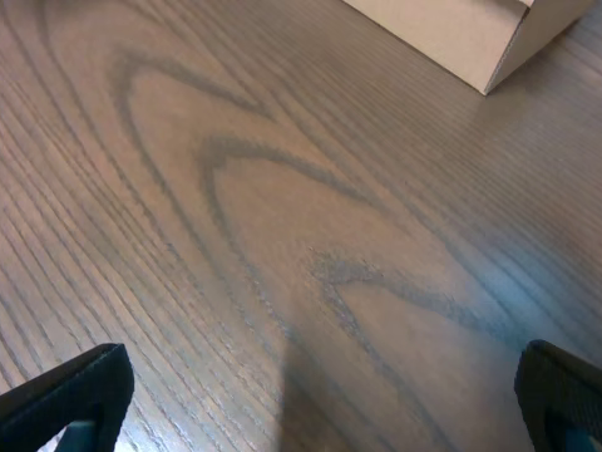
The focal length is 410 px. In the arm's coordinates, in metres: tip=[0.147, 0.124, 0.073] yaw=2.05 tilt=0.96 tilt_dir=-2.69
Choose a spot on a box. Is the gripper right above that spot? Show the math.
Box: at (479, 35)
Where the gripper would land: (313, 411)
Offset right in the picture: about 0.091 m
Offset up in the picture: about 0.193 m
Picture right, in the arm's axes = (cos(yaw), sin(yaw)) = (cos(2.05), sin(2.05)) = (-0.461, 0.887)
Picture up, in the arm's axes = (-sin(yaw), cos(yaw)) = (-0.887, -0.461)
Move = offset right * picture right + offset up * picture up = 0.091 * (-0.461, 0.887) + 0.193 * (-0.887, -0.461) = (-0.213, -0.008) m
Goal = tip + move = (0.147, 0.124) + (-0.213, -0.008) = (-0.066, 0.116) m
Distance to move = sqrt((-0.213)^2 + (-0.008)^2) = 0.213 m
Lined up (within 0.02 m)? 0.213 >= 0.02, so no
